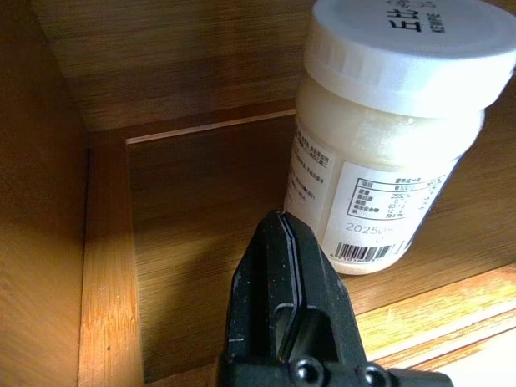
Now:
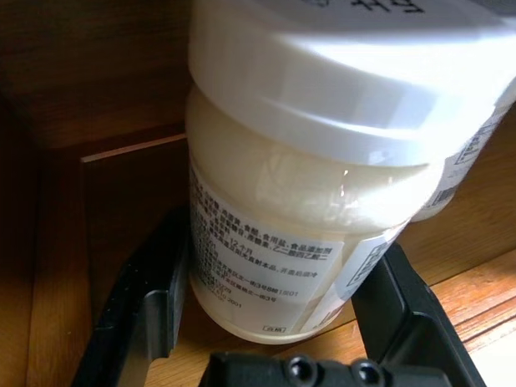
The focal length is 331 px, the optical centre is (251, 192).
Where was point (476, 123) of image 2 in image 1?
out of view
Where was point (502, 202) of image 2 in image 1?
out of view
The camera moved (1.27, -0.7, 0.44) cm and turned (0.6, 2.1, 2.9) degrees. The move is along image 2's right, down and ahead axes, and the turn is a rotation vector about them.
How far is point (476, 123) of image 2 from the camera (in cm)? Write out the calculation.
In image 1: out of view, so can't triangulate
Estimated depth ≈ 5.4 cm
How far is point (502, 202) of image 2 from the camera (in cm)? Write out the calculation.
In image 1: out of view, so can't triangulate
Estimated depth ≈ 16.0 cm
